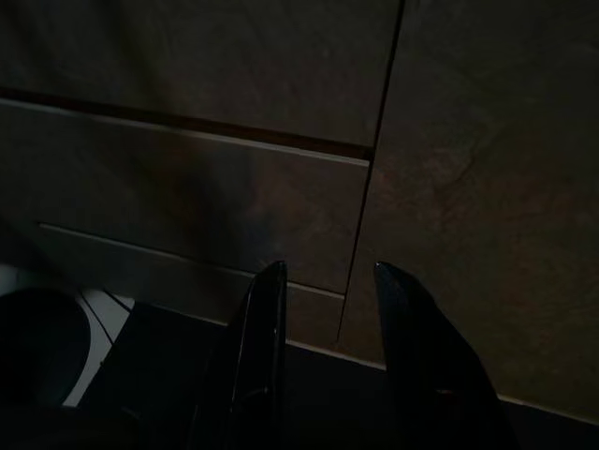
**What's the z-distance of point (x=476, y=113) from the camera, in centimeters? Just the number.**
24.4

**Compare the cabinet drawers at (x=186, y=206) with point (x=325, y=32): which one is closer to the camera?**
point (x=325, y=32)

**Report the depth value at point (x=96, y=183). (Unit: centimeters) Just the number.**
43.8

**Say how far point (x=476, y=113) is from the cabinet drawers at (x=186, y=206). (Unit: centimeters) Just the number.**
30.5

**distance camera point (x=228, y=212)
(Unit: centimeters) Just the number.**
41.1

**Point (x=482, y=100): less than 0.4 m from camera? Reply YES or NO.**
YES.

